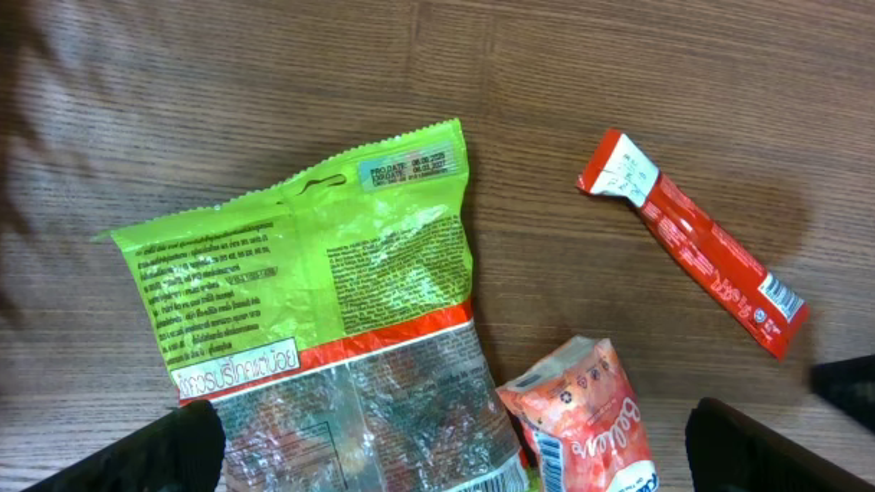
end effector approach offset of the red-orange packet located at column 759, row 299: 14 centimetres.
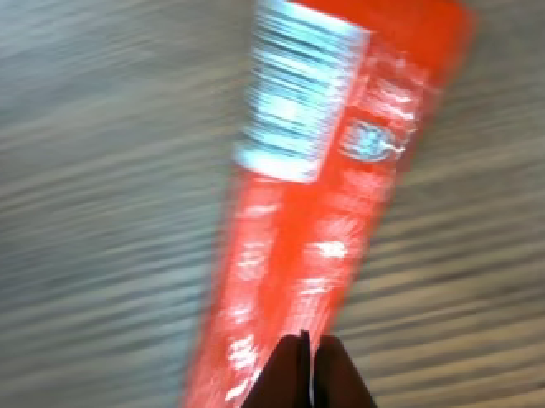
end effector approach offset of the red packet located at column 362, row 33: 3 centimetres.
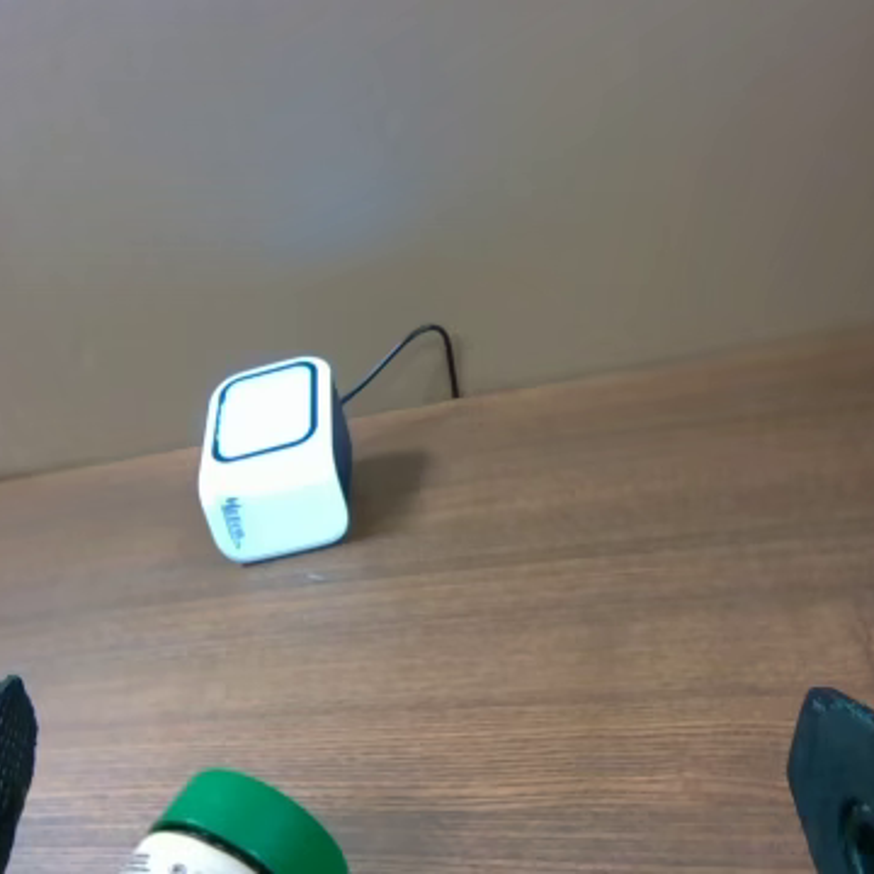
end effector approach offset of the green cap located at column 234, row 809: 10 centimetres.
